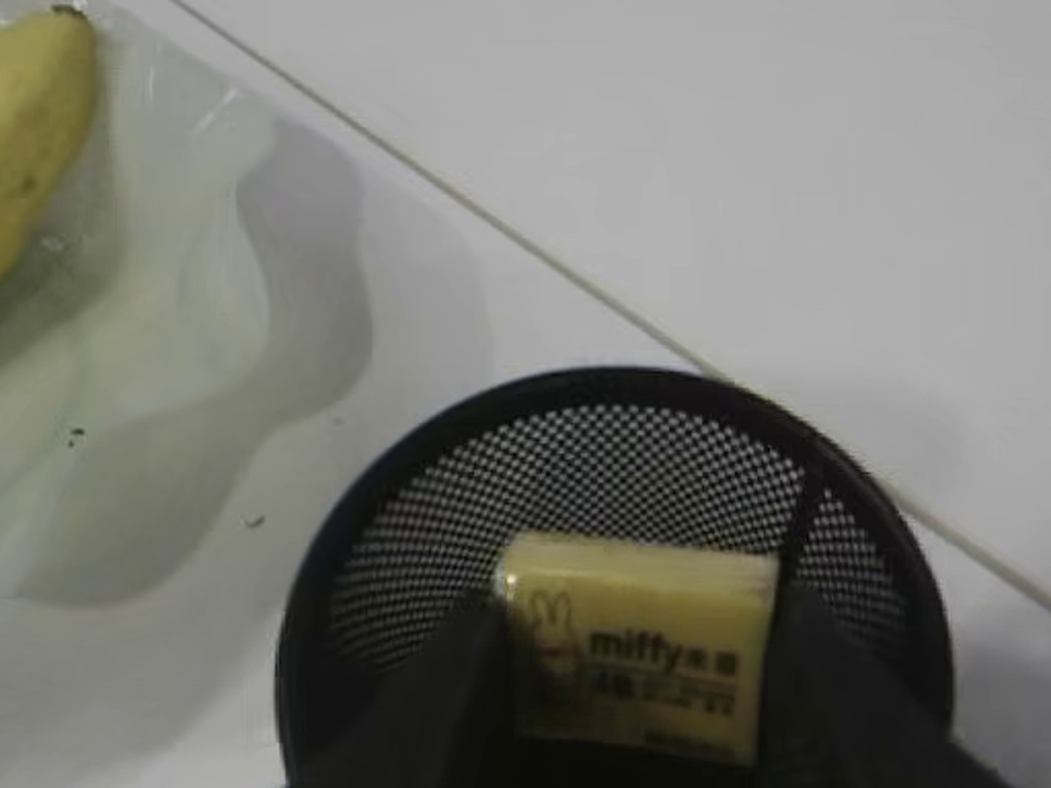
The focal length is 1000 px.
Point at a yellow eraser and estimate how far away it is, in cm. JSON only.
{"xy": [641, 645], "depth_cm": 11.2}
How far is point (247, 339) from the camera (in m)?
0.223
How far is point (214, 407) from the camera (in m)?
0.266
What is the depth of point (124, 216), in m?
0.282
